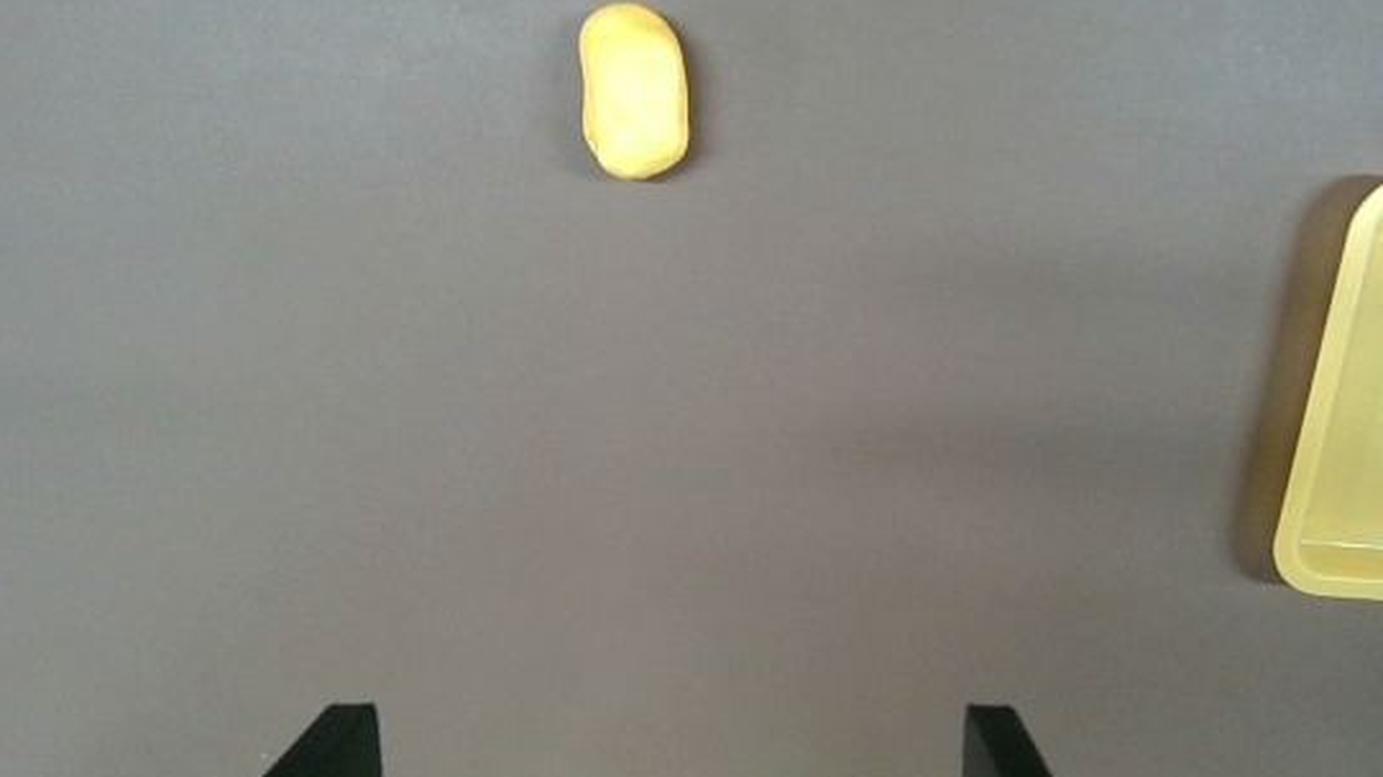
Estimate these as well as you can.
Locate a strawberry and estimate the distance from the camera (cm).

Strawberry not visible

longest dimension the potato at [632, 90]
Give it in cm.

9.2

